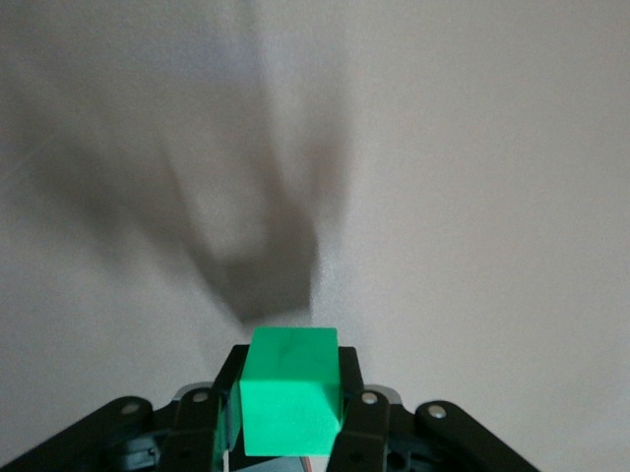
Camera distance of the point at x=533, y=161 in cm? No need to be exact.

18 cm.

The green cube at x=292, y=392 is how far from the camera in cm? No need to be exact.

13 cm.

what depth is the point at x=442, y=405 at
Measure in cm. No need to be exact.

11 cm.

